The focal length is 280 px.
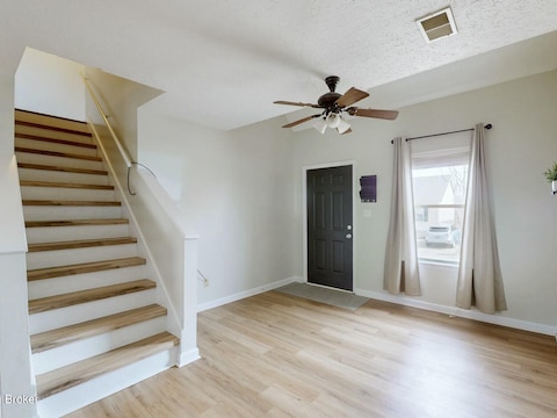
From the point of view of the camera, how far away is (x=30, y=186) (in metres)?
3.26

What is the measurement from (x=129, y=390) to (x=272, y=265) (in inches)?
110

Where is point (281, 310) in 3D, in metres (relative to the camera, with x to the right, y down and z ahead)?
(0.06, 1.35, 3.78)

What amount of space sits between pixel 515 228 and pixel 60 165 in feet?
18.0

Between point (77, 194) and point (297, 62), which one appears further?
point (77, 194)

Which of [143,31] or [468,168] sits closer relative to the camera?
[143,31]

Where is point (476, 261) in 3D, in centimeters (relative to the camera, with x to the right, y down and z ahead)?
(229, 61, 311)

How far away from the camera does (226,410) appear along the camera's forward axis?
6.51 feet

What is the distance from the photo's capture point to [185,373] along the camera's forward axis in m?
2.44

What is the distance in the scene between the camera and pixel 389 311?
11.7 feet

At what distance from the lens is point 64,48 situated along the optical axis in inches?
81.7

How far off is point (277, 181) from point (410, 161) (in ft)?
7.11

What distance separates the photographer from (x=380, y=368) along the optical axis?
2.36 metres

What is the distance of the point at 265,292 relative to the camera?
459 cm

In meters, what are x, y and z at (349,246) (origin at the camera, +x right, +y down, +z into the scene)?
(1.15, 0.60, 4.41)

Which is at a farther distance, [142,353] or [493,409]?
[142,353]

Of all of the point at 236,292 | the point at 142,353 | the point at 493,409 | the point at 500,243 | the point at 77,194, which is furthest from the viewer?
the point at 236,292

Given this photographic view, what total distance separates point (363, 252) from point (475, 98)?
2.45 meters

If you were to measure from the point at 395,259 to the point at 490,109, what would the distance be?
2.12 metres

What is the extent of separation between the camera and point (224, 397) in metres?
2.12

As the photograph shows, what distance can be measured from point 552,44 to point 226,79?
3021 millimetres

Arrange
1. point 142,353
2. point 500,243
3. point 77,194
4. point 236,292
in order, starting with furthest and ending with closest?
point 236,292, point 77,194, point 500,243, point 142,353

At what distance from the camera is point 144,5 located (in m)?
1.63
